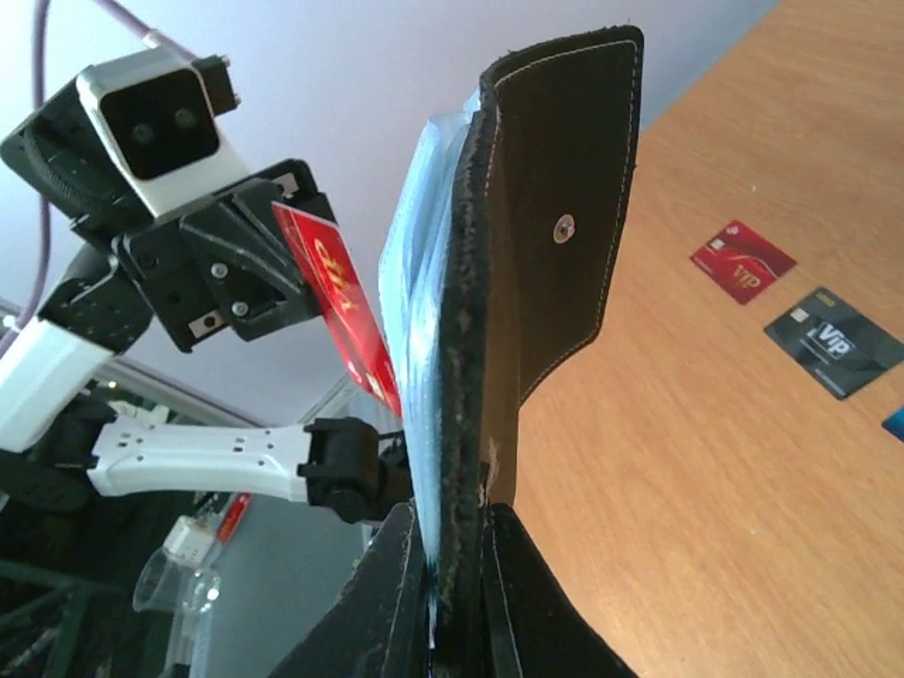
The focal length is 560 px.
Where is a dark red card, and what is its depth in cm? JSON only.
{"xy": [742, 260], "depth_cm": 48.7}
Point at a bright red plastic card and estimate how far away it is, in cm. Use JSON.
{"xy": [341, 302], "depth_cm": 21.2}
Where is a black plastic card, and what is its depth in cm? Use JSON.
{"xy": [834, 341], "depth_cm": 39.9}
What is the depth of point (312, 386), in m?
0.893
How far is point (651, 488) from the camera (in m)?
0.443
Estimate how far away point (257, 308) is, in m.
0.262
